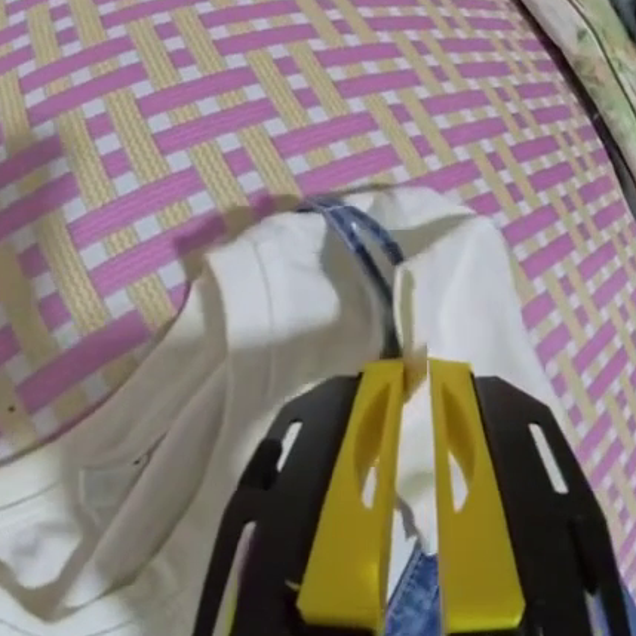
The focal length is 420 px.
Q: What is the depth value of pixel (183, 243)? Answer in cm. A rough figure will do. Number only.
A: 19
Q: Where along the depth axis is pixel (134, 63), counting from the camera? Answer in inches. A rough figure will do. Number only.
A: 8
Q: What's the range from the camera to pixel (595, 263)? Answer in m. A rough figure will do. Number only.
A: 0.27
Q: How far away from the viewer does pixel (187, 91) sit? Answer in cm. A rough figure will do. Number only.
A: 20
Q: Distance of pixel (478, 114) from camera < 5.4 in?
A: No
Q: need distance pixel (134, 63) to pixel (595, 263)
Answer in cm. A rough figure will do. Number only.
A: 33
